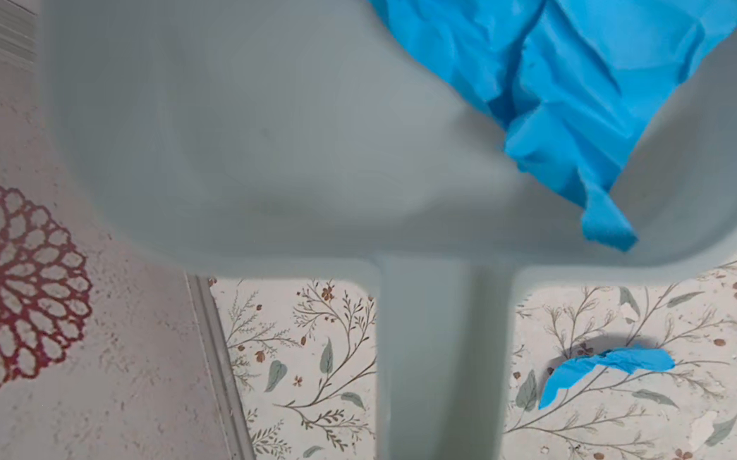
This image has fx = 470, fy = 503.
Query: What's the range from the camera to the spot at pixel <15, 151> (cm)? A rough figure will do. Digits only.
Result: 50
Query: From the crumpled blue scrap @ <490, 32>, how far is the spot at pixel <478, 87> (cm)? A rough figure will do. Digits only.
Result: 1
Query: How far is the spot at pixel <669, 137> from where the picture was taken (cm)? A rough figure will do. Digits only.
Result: 9
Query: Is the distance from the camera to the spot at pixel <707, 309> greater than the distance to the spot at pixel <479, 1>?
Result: yes
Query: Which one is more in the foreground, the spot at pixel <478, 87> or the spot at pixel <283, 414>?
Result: spot at pixel <478, 87>
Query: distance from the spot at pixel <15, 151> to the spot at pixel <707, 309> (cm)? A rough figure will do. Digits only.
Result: 63
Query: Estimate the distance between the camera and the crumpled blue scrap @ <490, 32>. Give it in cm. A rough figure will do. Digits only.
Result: 9
